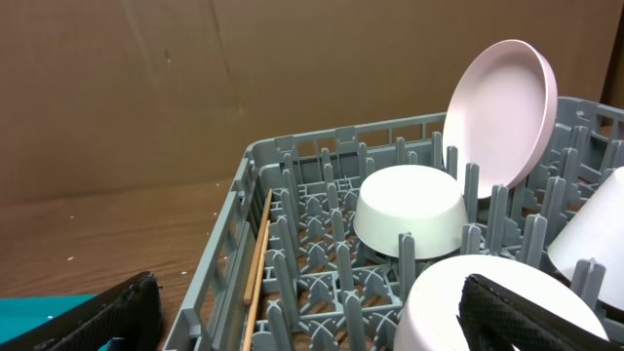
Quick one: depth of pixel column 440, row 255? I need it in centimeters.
28.9
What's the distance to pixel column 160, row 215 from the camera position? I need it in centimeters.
54.7
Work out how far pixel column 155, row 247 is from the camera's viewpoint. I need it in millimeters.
464
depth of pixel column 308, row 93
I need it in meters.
0.586
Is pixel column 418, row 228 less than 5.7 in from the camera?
no
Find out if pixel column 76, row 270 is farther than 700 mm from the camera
no
